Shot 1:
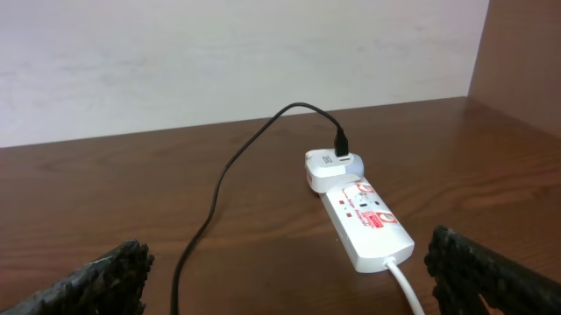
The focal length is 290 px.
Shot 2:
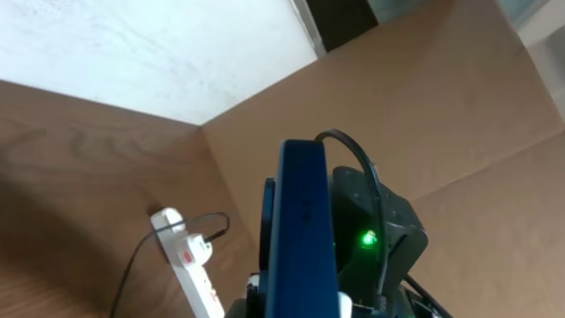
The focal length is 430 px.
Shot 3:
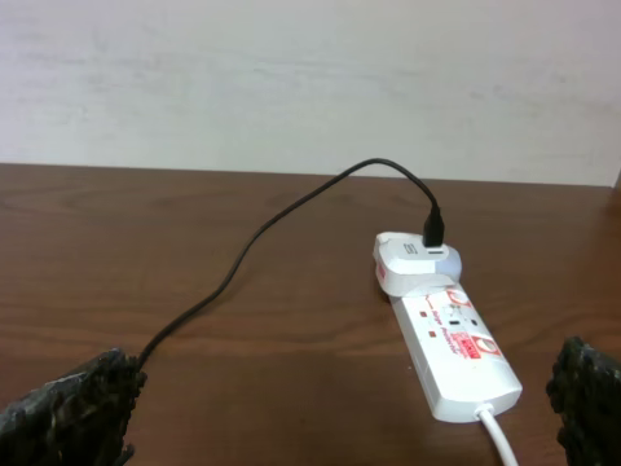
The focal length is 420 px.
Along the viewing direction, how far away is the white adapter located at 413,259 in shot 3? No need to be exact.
34 cm

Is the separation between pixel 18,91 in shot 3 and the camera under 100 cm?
Yes

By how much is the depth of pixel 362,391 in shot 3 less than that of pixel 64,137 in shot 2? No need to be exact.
29 cm

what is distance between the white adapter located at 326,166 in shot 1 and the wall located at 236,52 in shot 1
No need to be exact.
33 cm

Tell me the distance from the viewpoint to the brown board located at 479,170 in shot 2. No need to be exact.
97 cm

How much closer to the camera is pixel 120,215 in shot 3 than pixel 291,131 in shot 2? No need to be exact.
58 cm

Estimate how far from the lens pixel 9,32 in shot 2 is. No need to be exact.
46 cm

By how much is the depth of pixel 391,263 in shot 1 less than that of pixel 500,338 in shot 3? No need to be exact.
8 cm

